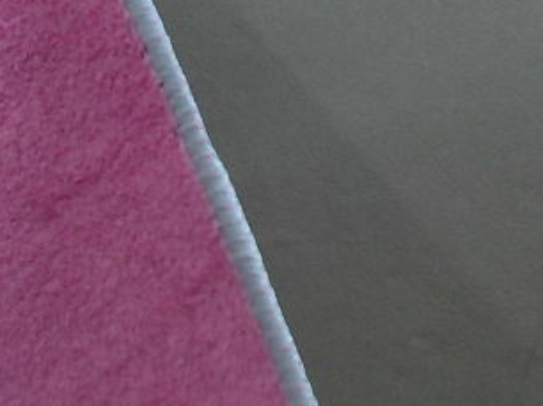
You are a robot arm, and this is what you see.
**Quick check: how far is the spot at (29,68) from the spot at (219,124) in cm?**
5 cm.

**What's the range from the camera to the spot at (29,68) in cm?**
21 cm.

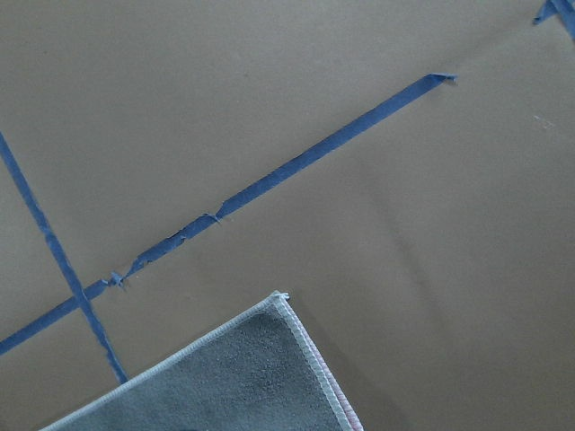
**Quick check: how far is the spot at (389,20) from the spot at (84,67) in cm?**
24 cm.

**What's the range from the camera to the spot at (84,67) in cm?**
33 cm.

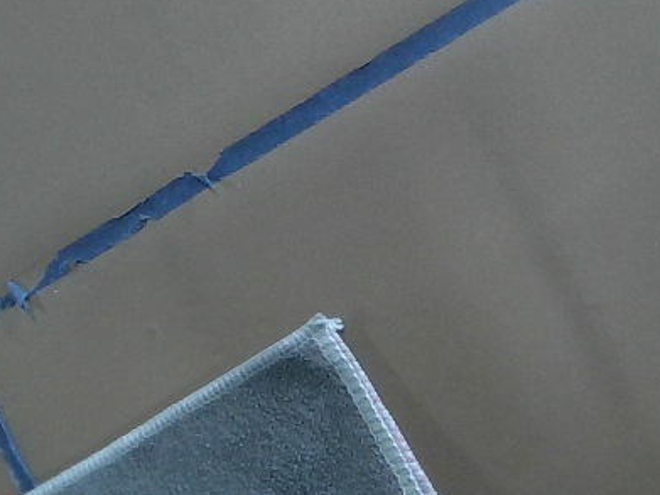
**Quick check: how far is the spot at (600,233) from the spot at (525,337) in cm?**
5 cm.

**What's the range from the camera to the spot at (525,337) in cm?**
29 cm.

